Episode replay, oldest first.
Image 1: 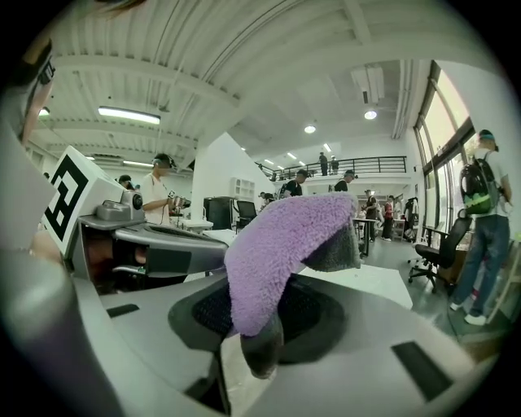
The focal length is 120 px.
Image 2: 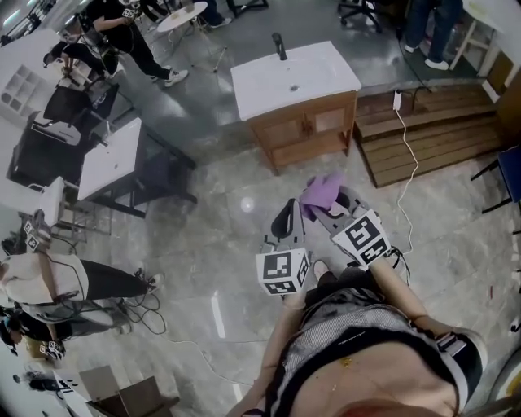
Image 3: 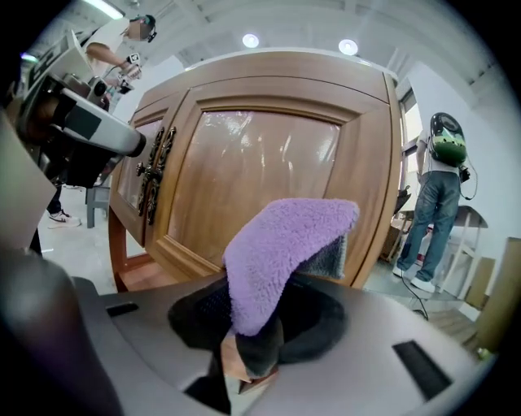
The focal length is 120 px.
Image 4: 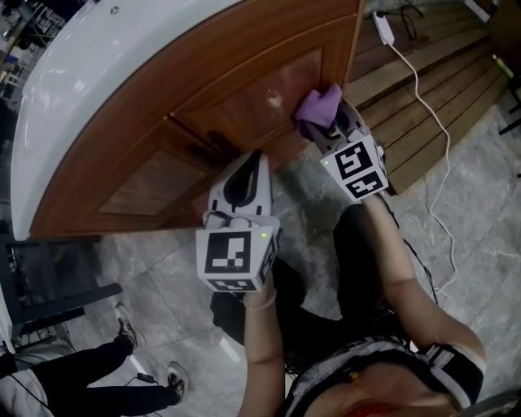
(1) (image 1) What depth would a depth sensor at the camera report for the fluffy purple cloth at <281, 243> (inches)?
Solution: The fluffy purple cloth at <281, 243> appears at a camera distance of 2.7 in.
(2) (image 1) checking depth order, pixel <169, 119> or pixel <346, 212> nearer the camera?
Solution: Measured from the camera, the closer of pixel <169, 119> and pixel <346, 212> is pixel <346, 212>.
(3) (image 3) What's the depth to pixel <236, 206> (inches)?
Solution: The distance between the camera and pixel <236, 206> comes out to 4.6 in.
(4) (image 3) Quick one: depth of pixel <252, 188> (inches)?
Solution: The range from the camera to pixel <252, 188> is 4.4 in.
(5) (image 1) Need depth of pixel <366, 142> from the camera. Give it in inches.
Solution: Pixel <366, 142> appears at a camera distance of 155.9 in.
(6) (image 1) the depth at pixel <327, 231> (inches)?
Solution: The scene depth at pixel <327, 231> is 2.6 in.
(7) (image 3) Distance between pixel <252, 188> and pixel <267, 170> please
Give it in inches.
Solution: Taking depth into account, pixel <252, 188> and pixel <267, 170> are 0.8 in apart.
